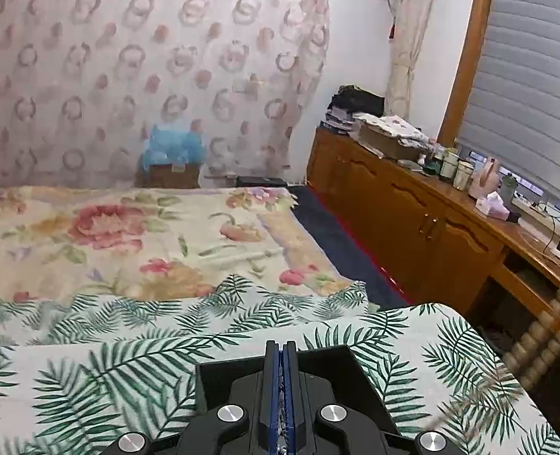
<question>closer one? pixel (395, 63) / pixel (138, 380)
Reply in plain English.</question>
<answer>The closer one is pixel (138, 380).</answer>
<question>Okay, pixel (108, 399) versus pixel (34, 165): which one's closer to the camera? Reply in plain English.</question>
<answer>Pixel (108, 399), I think.</answer>
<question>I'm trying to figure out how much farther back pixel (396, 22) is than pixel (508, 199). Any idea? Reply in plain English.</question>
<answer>I'd say 0.47 m.</answer>
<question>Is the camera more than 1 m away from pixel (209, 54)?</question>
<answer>yep</answer>
